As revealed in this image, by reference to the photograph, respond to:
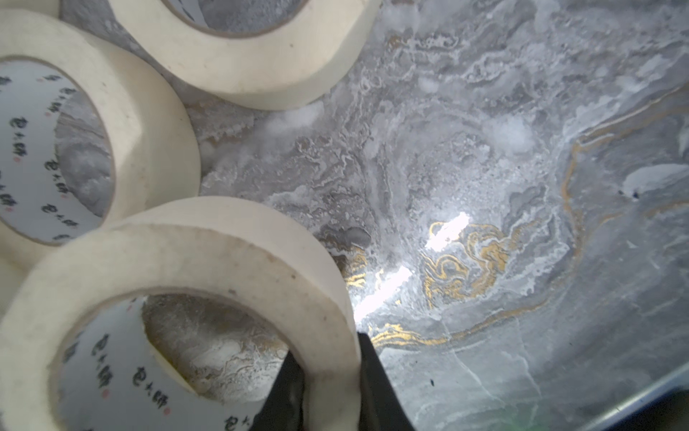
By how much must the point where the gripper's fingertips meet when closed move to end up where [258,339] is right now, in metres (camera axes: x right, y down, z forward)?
(-0.050, 0.028, 0.064)

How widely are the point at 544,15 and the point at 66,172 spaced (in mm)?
277

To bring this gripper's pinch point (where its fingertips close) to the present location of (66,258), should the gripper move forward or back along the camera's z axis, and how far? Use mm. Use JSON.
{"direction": "back", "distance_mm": 33}

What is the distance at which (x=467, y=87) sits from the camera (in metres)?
0.122

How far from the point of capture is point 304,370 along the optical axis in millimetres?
70

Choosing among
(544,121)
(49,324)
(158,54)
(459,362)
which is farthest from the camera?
(459,362)

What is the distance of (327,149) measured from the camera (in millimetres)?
134

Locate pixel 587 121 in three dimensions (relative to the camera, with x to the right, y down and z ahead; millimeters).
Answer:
(126, -41, 119)

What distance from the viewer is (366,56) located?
0.124 meters

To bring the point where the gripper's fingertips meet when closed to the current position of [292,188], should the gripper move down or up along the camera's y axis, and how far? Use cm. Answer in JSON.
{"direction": "up", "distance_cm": 6.3}

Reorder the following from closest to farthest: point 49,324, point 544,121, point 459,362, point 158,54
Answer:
point 49,324 → point 158,54 → point 544,121 → point 459,362

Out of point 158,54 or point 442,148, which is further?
point 442,148

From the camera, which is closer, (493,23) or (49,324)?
(49,324)

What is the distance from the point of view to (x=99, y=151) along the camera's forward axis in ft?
0.480

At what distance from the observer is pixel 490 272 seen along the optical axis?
0.449 feet

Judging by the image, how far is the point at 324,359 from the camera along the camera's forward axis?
0.069 m

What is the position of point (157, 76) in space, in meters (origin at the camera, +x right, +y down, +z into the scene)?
(-0.093, -0.067, 0.128)

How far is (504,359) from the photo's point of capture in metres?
0.145

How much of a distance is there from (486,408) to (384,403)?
0.141 metres

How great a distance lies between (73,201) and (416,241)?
0.211 m

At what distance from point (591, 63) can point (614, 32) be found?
14 millimetres

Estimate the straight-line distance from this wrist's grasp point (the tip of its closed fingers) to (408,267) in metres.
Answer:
0.066

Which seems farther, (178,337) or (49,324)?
(178,337)

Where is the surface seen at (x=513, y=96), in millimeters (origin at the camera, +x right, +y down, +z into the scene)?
(90, -53, 120)

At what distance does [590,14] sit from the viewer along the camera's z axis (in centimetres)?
11.1

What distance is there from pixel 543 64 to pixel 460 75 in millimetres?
39

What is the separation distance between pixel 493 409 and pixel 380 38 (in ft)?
0.701
